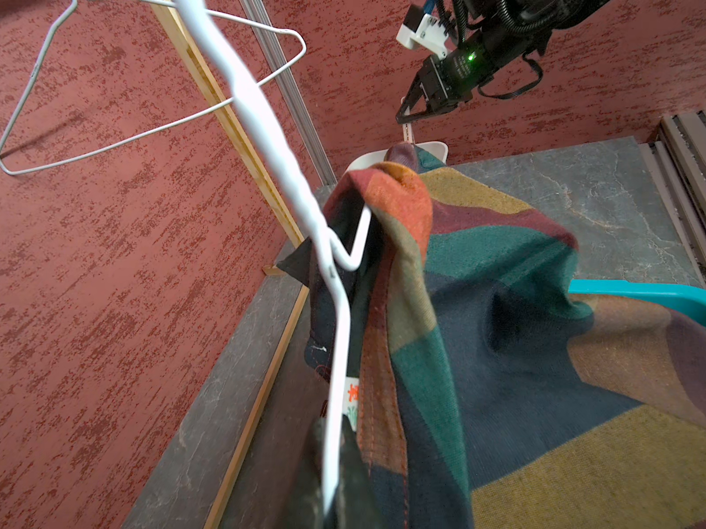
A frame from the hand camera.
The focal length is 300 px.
A string stretched from the spot at pixel (x=527, y=240) to the spot at pixel (x=248, y=472) would measure 45.1 centimeters.
In camera coordinates, the spot at pixel (x=14, y=87) has a depth of 32.2 centimeters.
A straight line from the spot at pixel (x=482, y=27) to the spot at pixel (x=57, y=142) would be 56.8 centimeters long.
